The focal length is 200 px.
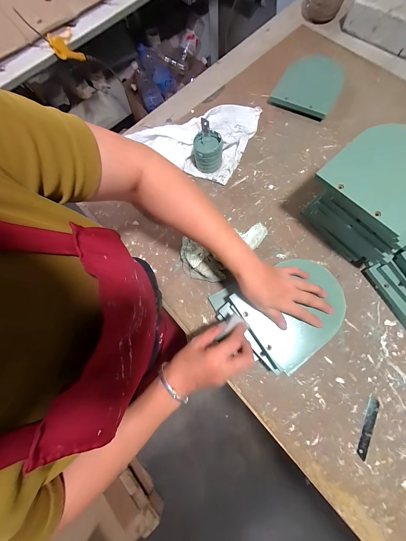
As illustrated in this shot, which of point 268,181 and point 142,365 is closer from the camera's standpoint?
point 142,365

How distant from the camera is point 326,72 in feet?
1.808

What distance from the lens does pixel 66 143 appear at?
0.612ft

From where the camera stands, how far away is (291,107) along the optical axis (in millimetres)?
526

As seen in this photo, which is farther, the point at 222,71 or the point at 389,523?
the point at 222,71

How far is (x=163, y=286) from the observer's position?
441mm

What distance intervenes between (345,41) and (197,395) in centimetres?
168.7

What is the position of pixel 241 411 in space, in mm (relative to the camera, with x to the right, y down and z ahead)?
(223, 825, 1177)

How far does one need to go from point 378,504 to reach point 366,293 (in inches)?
13.57

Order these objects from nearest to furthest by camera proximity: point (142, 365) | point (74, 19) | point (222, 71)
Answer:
point (142, 365) → point (222, 71) → point (74, 19)

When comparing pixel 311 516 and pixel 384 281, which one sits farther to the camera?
pixel 311 516

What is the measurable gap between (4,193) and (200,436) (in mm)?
1462

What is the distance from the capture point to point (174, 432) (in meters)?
1.205

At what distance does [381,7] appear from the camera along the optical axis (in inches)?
19.98

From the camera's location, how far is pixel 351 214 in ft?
1.119

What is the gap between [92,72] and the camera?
118.0 cm

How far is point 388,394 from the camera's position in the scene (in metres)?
0.360

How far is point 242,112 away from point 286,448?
75.0 centimetres

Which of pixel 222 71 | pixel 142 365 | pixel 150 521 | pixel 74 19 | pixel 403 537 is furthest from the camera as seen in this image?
pixel 150 521

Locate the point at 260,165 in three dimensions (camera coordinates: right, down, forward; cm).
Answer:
(14.2, -25.8, 49.5)

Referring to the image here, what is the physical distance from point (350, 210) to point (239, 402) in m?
1.232

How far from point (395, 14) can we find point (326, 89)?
0.185 metres

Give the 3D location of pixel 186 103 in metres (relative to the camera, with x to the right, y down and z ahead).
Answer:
(-0.047, -0.484, 0.584)
